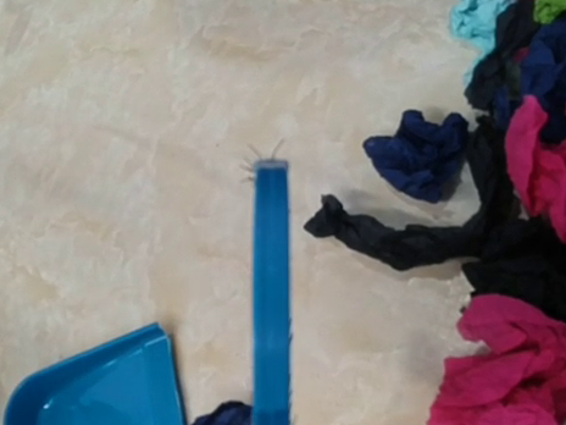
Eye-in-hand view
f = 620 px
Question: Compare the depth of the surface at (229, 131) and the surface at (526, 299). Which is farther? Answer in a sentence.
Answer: The more distant is the surface at (229, 131).

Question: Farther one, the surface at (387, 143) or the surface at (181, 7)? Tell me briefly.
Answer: The surface at (181, 7), I'd say.

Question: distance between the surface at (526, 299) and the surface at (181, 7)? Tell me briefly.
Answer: ~0.316m

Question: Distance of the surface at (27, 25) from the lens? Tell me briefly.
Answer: Estimated at 0.521m.

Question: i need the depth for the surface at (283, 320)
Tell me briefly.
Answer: 0.159m or so.

